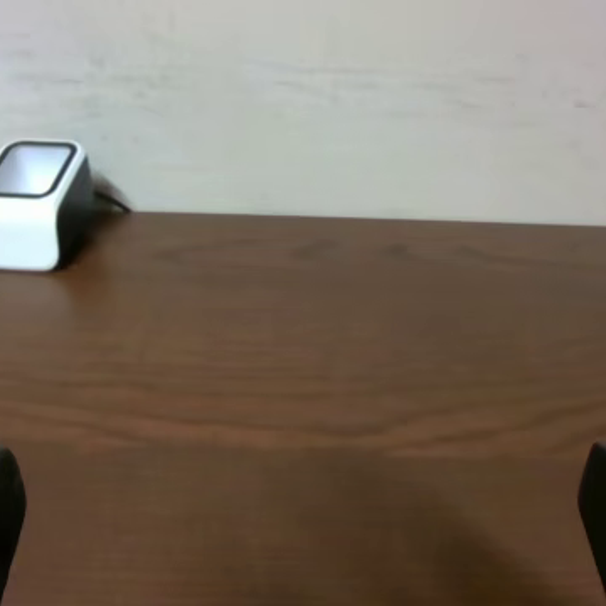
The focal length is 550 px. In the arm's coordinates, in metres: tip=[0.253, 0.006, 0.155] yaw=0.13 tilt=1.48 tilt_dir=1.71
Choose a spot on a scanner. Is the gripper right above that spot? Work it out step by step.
Scanner: at (27, 206)
Going straight down, the gripper lands: below the picture
Error right in the picture: about -0.232 m
Error up in the picture: about 0.373 m
Picture right, in the arm's axes = (cos(yaw), sin(yaw)) = (cos(0.13), sin(0.13)) = (0.992, 0.130)
Picture up, in the arm's axes = (-sin(yaw), cos(yaw)) = (-0.130, 0.992)
Move = error right * picture right + error up * picture up = -0.232 * (0.992, 0.130) + 0.373 * (-0.130, 0.992) = (-0.279, 0.340) m
Goal = tip + move = (0.253, 0.006) + (-0.279, 0.340) = (-0.026, 0.346) m
Length of the move = sqrt((-0.279)^2 + 0.340^2) = 0.440 m
Lined up (within 0.02 m)? 0.440 >= 0.02, so no
